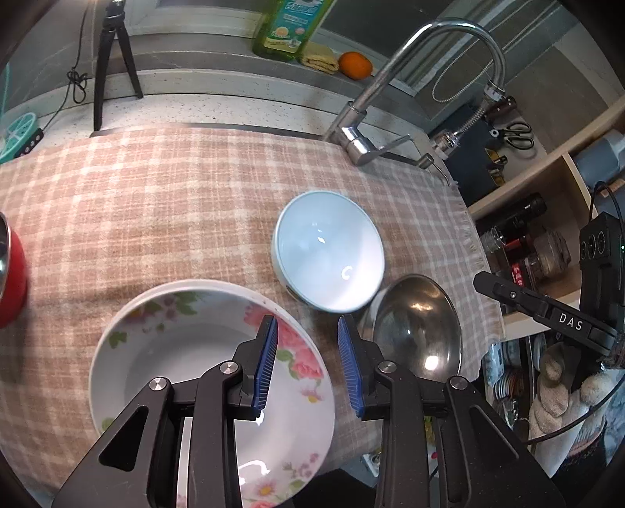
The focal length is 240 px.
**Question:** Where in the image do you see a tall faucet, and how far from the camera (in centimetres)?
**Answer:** (379, 81), 25.2 centimeters

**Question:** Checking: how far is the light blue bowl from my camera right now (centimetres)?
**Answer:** 24.6

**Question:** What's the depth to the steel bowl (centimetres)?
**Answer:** 23.1

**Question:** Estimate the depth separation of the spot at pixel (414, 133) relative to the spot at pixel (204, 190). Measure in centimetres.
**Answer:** 32.8

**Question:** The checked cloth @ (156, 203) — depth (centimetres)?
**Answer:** 20.1

